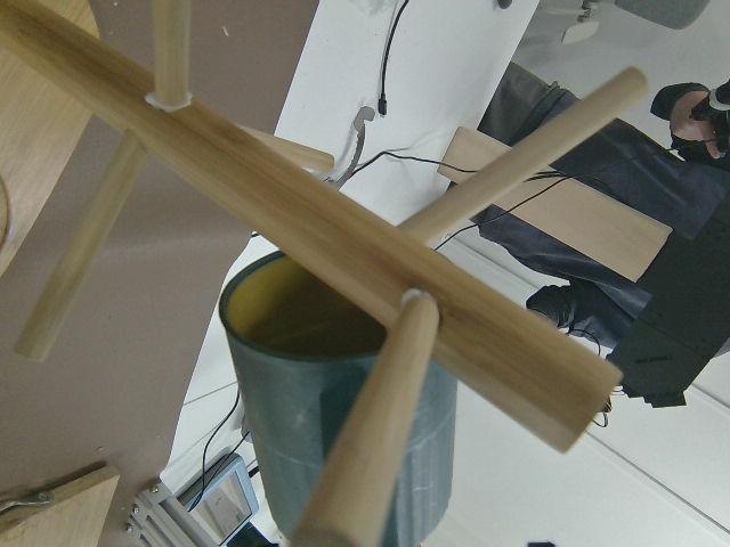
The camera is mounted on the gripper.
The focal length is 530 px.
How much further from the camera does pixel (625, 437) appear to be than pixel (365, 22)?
Estimated 1537 millimeters.
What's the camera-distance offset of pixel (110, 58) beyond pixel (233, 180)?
Just about 31 millimeters.
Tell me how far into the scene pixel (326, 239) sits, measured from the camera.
Estimated at 141 millimeters.
